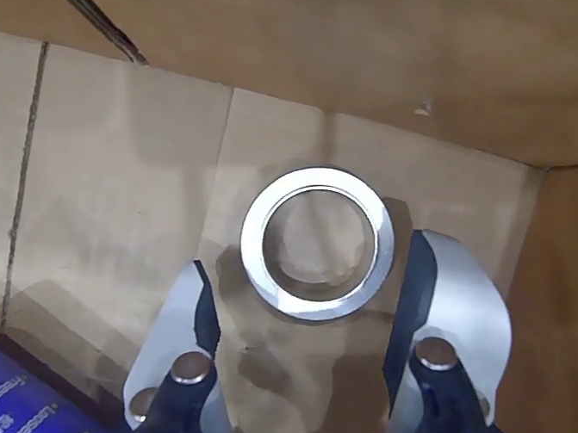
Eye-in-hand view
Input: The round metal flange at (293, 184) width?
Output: 53 mm.
